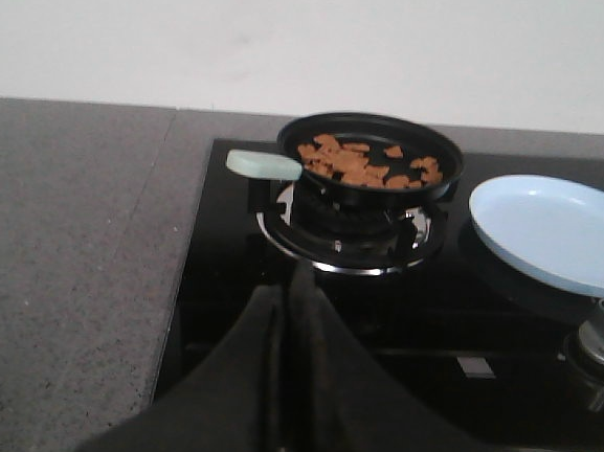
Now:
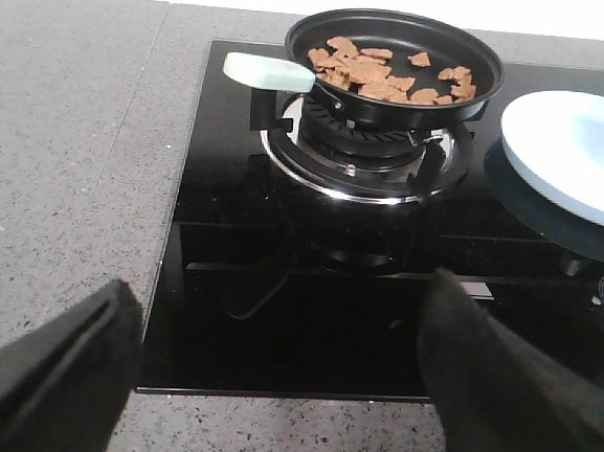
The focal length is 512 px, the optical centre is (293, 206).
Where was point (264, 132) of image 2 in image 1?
[260, 215]
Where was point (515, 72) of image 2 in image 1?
[480, 161]
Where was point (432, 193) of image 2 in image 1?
[410, 264]
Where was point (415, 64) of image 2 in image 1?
[389, 155]
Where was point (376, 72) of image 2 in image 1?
[356, 163]
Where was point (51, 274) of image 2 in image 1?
[70, 342]
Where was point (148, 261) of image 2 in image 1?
[156, 328]
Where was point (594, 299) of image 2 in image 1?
[559, 356]
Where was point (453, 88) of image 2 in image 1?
[423, 175]
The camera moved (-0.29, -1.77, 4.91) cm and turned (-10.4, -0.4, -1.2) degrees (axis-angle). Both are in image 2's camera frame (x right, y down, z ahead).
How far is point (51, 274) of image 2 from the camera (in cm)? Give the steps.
In image 1: (70, 342)
Lens distortion: small
Without the rotation = (70, 342) rotated by (10.4, 0.4, 1.2) degrees = (79, 241)
Disparity in y = 241 - 274 = -33 px
Pixels from centre = 241 - 206 = 35 px
Depth = (focal length × move down - pixels from centre × move ahead) / disparity = (512 × (-1.77) - 35 × 4.91) / (-33) = (-906.24 - 171.85) / (-33) = -1078.09 / (-33) = 32.7 cm
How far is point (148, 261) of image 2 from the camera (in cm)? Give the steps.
In image 1: (156, 328)
Lens distortion: small
Without the rotation = (156, 328) rotated by (10.4, 0.4, 1.2) degrees = (162, 230)
Disparity in y = 230 - 261 = -31 px
Pixels from centre = 230 - 206 = 24 px
Depth = (focal length × move down - pixels from centre × move ahead) / disparity = (512 × (-1.77) - 24 × 4.91) / (-31) = (-906.24 - 117.84) / (-31) = -1024.08 / (-31) = 33.0 cm
